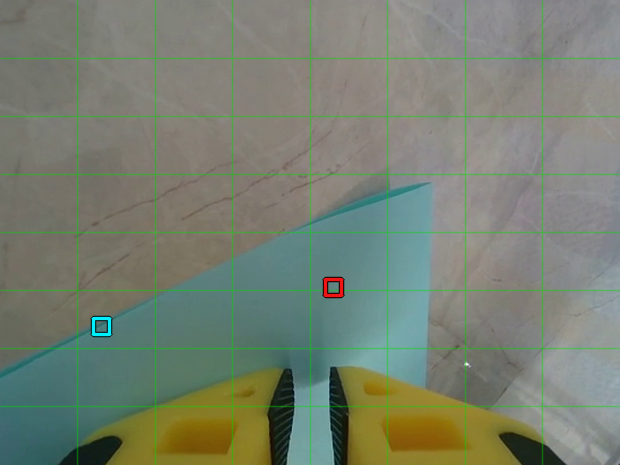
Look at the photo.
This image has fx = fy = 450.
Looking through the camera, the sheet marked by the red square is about 9.0 cm away.
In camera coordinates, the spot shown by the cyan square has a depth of 6.4 cm.
